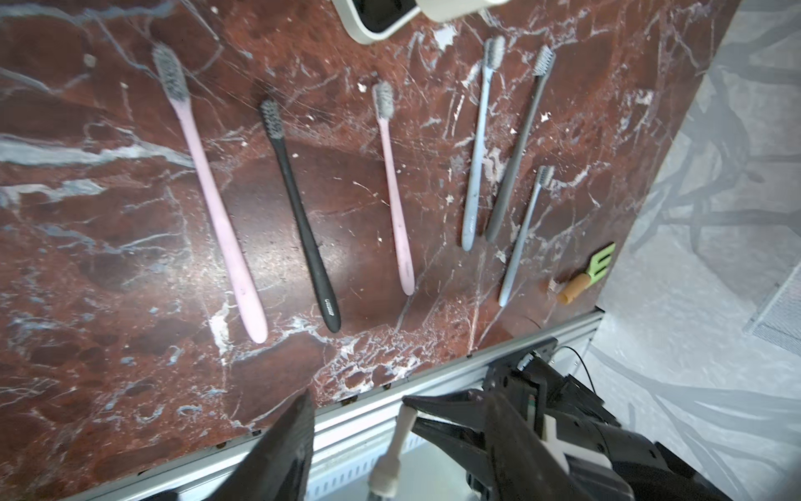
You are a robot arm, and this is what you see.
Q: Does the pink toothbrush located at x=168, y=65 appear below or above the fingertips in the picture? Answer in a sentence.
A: The pink toothbrush located at x=168, y=65 appears above the fingertips in the picture.
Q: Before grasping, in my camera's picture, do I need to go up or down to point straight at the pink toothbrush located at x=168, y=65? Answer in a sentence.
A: Shift up, then it points at the pink toothbrush located at x=168, y=65.
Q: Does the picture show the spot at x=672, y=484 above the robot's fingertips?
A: No.
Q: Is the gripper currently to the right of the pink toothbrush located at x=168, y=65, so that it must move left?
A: Yes
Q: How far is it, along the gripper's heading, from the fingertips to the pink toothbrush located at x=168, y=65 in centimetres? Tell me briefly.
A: About 11 cm.
